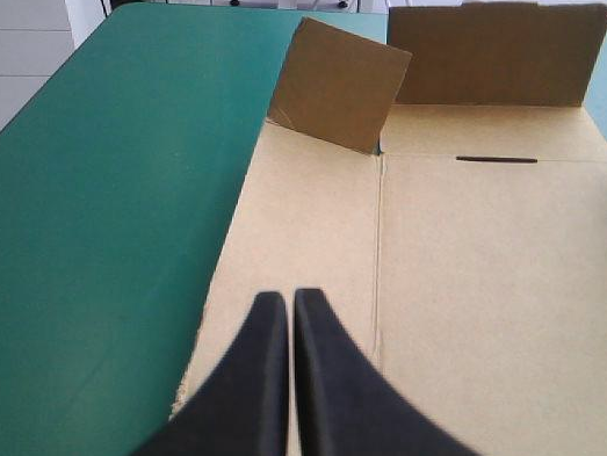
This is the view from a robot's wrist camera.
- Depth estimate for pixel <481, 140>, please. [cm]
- 49.2 cm.
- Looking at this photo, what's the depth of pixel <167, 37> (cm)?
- 63.4 cm.
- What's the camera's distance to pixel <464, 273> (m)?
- 0.377 m.
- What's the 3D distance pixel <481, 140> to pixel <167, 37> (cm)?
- 36.5 cm.
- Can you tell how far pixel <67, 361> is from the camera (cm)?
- 31.9 cm.
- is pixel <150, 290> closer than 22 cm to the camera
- No.
